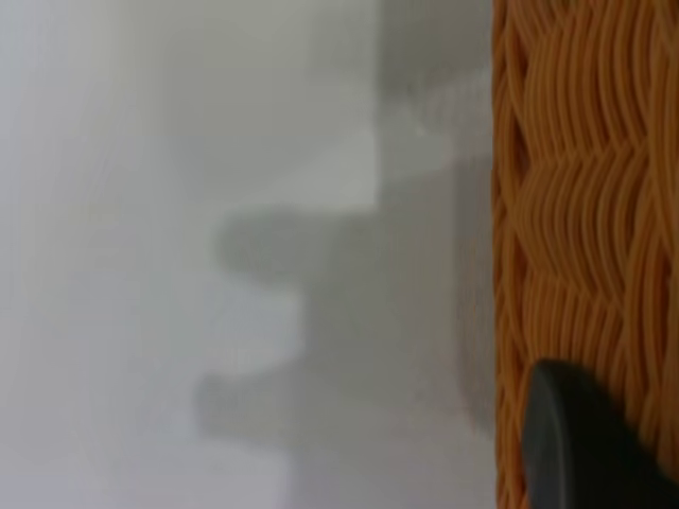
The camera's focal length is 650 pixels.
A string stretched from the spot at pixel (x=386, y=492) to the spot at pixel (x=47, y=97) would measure 23 cm.
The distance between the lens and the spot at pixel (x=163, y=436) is 29 cm.
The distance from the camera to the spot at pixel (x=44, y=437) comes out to 29 cm.
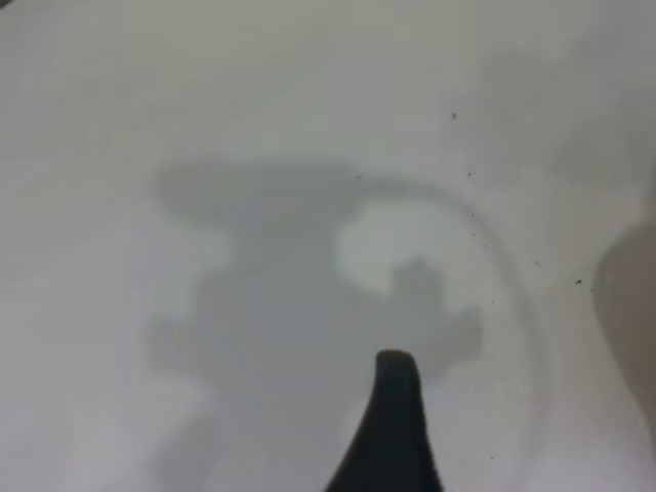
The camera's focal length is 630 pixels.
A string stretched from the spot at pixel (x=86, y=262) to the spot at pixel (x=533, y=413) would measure 23 cm.
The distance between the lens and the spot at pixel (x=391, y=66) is 31 cm.
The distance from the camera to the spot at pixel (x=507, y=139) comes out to 32 cm.
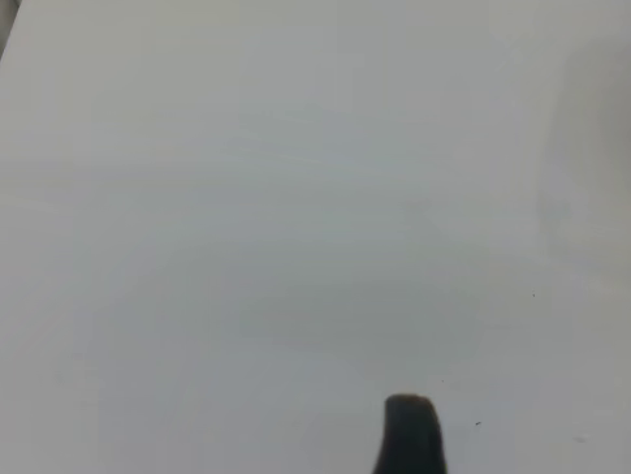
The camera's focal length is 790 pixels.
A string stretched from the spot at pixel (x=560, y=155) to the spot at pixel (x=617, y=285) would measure 11 cm.
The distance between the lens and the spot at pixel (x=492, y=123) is 58 cm.
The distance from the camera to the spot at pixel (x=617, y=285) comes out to 52 cm.
